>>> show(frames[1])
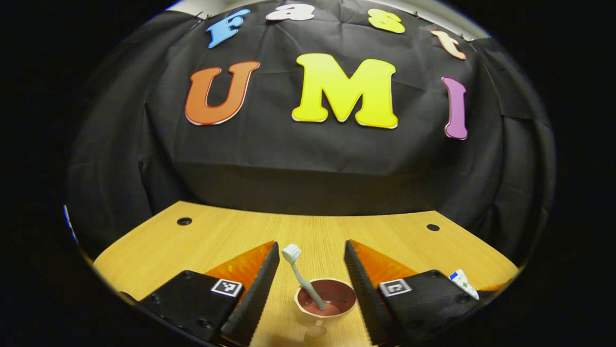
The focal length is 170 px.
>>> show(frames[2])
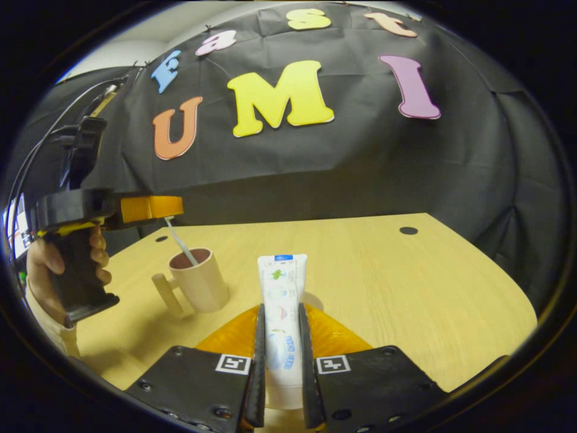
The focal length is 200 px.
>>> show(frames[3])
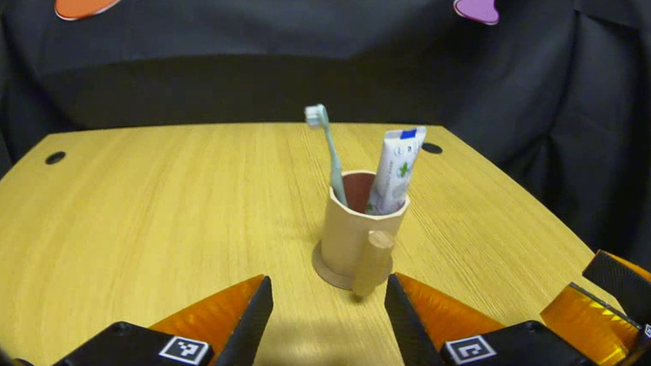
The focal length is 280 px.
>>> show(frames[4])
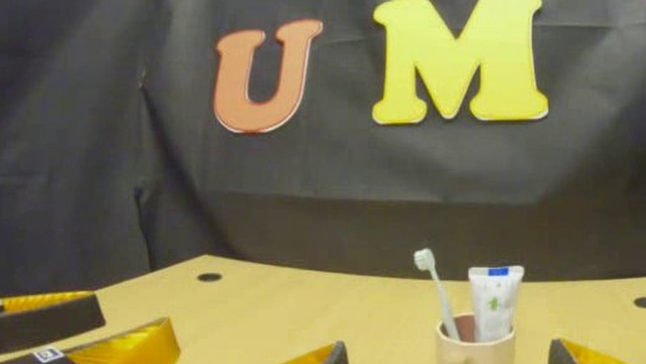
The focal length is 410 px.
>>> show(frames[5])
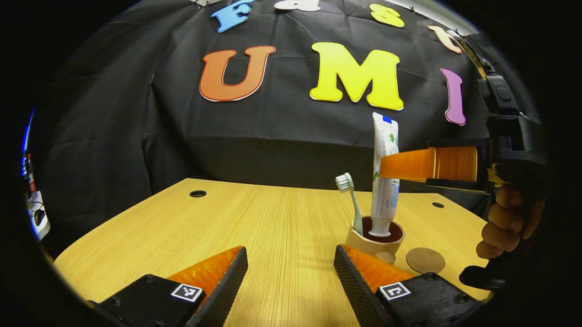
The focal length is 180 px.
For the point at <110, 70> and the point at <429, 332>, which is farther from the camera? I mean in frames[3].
The point at <110, 70> sits farther back.
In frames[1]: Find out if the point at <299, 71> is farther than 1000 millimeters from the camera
No.
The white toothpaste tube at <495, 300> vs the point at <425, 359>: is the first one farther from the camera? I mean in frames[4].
No.
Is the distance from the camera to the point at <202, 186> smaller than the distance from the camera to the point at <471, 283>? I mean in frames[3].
No.
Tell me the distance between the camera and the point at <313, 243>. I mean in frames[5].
It's about 281 millimeters away.
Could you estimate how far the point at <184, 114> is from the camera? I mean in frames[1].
Roughly 453 millimeters.
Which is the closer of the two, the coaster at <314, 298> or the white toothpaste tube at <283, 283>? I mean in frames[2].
Should be the white toothpaste tube.
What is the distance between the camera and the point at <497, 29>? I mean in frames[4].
About 705 millimeters from the camera.
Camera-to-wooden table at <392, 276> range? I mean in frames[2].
291 millimeters, roughly.
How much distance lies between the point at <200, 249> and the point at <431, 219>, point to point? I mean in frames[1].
About 725 millimeters, straight-line.
